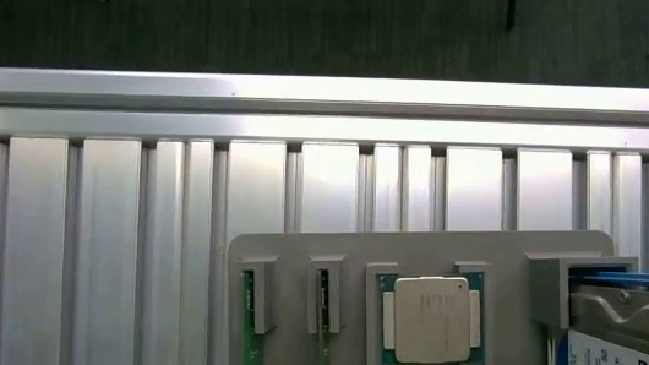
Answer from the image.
- the square silver processor seen at (431, 304) width (real): 3.8 centimetres.
- distance from camera to the square silver processor seen at (431, 304): 24.3 centimetres.
